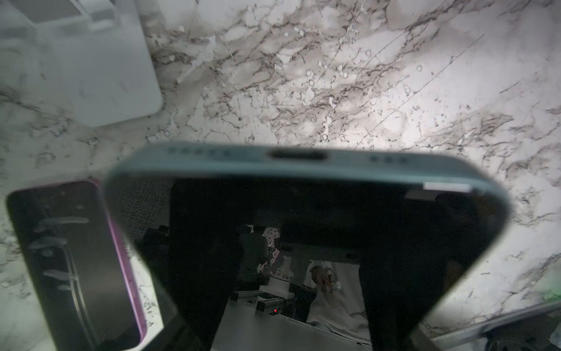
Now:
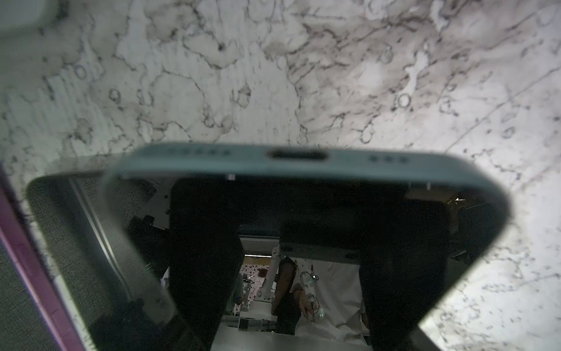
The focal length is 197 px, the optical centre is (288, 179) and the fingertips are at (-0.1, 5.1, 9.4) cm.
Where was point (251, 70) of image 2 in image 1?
[254, 128]
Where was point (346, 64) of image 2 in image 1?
[297, 123]
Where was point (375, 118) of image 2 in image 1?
[313, 145]
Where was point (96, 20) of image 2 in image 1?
[178, 110]
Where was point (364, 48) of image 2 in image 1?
[304, 116]
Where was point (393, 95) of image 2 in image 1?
[319, 135]
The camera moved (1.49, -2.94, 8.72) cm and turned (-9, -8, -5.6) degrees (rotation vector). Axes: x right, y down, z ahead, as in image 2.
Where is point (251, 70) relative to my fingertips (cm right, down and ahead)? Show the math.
Same point in image 1: (254, 128)
Lens distortion: small
Without the rotation = (254, 128) rotated by (9, 8, 5.6) degrees = (288, 92)
Shift in x = 288 - 251 = 37 px
Pixels from centre = 288 - 288 = 0 px
Depth = (focal length * move right - pixels from centre * move ahead) / shift = (197 * 1.49 - 0 * 8.72) / 37 = (293.53 - 0) / 37 = 293.53 / 37 = 7.9 cm
Right of the camera ≈ -1.5 cm
Down from the camera ≈ -4.1 cm
Offset = (right, down, depth) - fingertips = (-1.5, -4.1, 7.9) - (-0.1, 5.1, 9.4) = (-1.4, -9.2, -1.5) cm
Would the fingertips close on that exact spot? no
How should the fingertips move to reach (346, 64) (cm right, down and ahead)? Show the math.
Same point in image 1: (297, 123)
Lens distortion: small
Without the rotation = (297, 123) rotated by (9, 8, 5.6) degrees = (334, 89)
Shift in y = 89 - 64 = 25 px
Pixels from centre = 89 - 179 = -90 px
Depth = (focal length * move down - pixels from centre * move ahead) / shift = (197 * (-2.94) - (-90) * 8.72) / 25 = (-579.18 - (-784.8)) / 25 = 205.62 / 25 = 8.2 cm
Right of the camera ≈ 2.4 cm
Down from the camera ≈ -4.5 cm
Offset = (right, down, depth) - fingertips = (2.4, -4.5, 8.2) - (-0.1, 5.1, 9.4) = (2.5, -9.6, -1.2) cm
Would the fingertips close on that exact spot? no
